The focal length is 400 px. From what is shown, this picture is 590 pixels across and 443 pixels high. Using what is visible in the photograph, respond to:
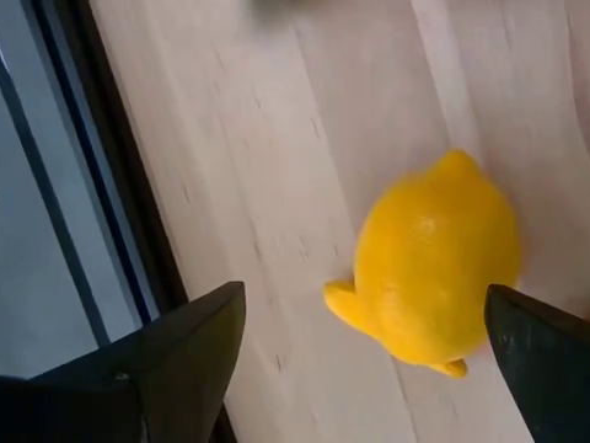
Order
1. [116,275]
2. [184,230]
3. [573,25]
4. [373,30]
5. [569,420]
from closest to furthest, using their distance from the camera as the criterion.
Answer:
[569,420]
[573,25]
[373,30]
[184,230]
[116,275]

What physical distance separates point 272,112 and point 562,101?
116 millimetres

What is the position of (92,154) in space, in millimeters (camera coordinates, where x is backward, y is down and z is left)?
(-214, -34, 103)

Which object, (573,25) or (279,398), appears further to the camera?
(279,398)

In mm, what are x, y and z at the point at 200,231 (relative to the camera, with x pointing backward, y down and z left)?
(-209, 5, 48)

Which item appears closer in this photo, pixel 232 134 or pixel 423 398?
pixel 423 398

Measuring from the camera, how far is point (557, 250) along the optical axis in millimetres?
138

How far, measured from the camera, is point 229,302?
0.089m

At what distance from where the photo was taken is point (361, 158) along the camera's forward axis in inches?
6.55

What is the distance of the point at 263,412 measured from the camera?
208mm

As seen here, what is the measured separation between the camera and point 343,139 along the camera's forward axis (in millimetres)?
169

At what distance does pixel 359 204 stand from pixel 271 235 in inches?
1.83

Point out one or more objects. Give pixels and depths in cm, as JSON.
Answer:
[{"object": "yellow toy pepper", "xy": [434, 277], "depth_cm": 11.5}]

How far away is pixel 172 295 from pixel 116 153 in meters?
0.080

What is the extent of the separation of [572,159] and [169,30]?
0.617ft

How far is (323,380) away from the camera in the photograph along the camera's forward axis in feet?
0.620

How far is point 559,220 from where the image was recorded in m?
0.136

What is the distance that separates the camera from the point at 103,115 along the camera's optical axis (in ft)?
0.699
